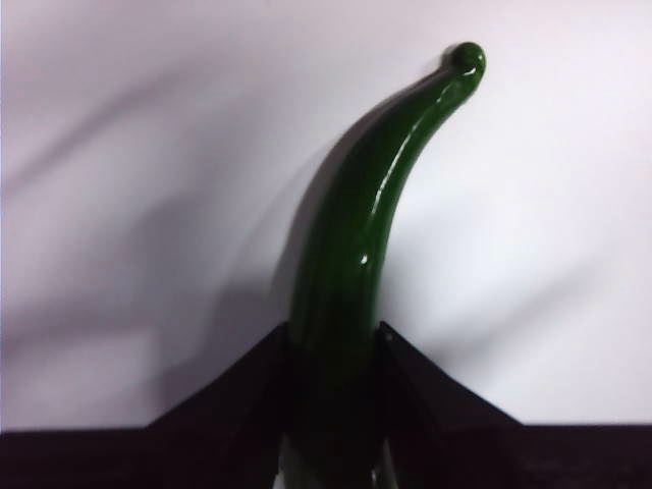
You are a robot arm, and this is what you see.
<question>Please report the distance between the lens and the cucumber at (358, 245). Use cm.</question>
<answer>11.6 cm</answer>
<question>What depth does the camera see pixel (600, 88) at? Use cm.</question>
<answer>13.6 cm</answer>
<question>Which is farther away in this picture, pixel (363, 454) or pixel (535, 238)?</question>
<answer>pixel (535, 238)</answer>
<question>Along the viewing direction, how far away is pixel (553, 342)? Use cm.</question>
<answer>14.3 cm</answer>
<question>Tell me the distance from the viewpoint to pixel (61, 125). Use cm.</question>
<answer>12.2 cm</answer>
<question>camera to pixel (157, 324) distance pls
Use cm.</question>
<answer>12.7 cm</answer>
